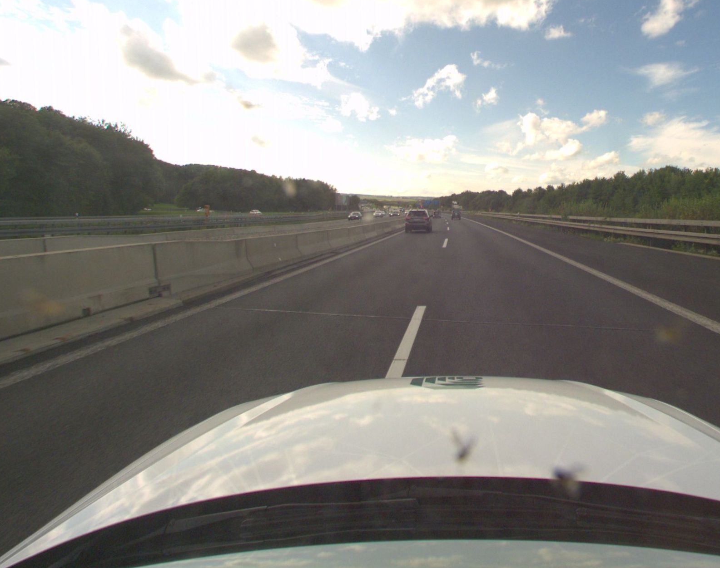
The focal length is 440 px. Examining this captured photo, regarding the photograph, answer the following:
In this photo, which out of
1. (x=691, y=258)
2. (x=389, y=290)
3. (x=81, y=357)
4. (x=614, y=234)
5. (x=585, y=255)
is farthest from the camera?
(x=614, y=234)

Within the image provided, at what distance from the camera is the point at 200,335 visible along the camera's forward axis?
6222 mm

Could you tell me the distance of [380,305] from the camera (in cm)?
742

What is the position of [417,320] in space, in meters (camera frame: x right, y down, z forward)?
(0.85, 0.50, 6.33)

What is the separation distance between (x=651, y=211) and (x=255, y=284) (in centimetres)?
1581

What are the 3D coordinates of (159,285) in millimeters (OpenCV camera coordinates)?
(-3346, -52, 8522)

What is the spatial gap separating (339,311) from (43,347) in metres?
3.47

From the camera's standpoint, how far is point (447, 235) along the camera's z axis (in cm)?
2711

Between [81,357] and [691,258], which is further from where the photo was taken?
[691,258]

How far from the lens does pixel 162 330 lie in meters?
6.53

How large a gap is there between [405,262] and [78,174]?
66075 millimetres

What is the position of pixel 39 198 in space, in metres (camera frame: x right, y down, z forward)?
(-38.07, -10.84, 60.88)

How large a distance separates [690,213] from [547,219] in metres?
21.8

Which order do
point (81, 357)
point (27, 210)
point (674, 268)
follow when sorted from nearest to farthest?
point (81, 357) → point (674, 268) → point (27, 210)

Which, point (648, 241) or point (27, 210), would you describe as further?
point (27, 210)

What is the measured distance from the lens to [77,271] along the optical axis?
6988mm

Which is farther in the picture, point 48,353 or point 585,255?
point 585,255

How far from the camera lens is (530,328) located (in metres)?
5.53

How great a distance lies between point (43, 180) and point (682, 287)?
227ft

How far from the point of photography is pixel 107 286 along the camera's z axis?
751 cm

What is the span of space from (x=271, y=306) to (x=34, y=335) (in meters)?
2.89

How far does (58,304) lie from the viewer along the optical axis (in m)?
6.69

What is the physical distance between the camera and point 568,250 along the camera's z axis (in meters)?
15.2
